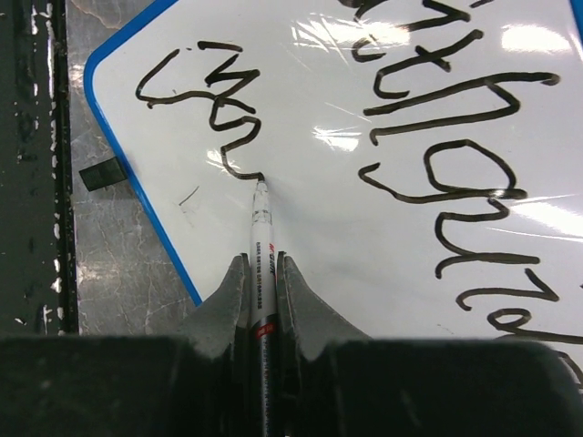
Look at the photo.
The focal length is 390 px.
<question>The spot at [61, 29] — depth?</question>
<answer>About 22 centimetres.</answer>
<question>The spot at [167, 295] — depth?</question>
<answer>About 25 centimetres.</answer>
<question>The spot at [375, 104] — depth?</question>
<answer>About 16 centimetres.</answer>
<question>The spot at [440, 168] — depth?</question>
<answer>About 16 centimetres.</answer>
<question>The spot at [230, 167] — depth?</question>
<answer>About 19 centimetres.</answer>
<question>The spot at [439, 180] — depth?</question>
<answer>About 16 centimetres.</answer>
